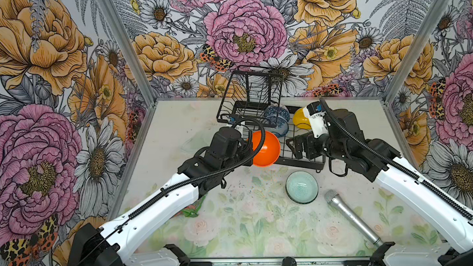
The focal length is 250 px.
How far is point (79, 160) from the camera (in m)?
0.78
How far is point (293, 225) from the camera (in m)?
0.85
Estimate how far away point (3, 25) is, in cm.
54.9
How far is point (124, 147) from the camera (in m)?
1.04
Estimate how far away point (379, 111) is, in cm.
122.0
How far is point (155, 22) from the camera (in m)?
0.97
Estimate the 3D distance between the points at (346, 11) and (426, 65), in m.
0.40
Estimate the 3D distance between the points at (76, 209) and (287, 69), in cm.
94.0
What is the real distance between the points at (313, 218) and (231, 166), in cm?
40.8
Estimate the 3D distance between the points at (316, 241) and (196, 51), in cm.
87.5
